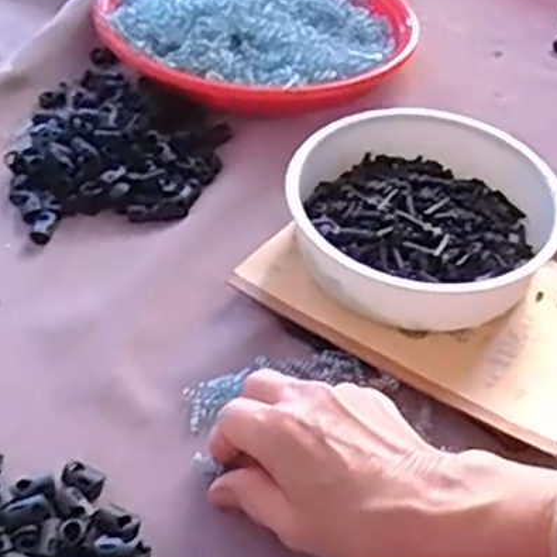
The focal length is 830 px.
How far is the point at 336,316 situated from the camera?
1.563ft

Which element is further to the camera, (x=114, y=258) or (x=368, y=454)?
(x=114, y=258)

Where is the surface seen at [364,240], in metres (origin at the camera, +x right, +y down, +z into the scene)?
(0.051, -0.023, 0.492)

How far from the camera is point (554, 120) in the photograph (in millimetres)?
641

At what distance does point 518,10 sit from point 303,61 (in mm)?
272

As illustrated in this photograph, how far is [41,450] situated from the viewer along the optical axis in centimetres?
41.1

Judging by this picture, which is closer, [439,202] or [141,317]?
[141,317]

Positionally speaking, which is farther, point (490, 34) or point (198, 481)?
point (490, 34)

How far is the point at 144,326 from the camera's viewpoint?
1.547 feet

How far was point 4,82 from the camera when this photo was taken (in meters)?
0.62

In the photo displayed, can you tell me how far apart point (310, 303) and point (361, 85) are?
20.9 centimetres

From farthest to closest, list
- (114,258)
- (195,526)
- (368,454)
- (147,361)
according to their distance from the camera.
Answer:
(114,258) > (147,361) > (195,526) > (368,454)

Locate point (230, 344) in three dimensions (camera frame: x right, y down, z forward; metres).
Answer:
(-0.026, 0.037, 0.464)

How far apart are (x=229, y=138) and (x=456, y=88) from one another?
199 mm

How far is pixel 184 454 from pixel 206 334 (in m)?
0.08

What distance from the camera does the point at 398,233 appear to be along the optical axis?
498mm

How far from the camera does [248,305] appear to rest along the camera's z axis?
19.01 inches

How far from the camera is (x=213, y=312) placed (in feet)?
1.58

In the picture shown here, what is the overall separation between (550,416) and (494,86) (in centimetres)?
32.6

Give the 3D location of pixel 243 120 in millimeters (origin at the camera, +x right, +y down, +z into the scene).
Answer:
(-26, -116, 611)

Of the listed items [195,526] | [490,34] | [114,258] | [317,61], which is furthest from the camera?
[490,34]

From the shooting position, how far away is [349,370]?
458mm

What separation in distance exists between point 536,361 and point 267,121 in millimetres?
266
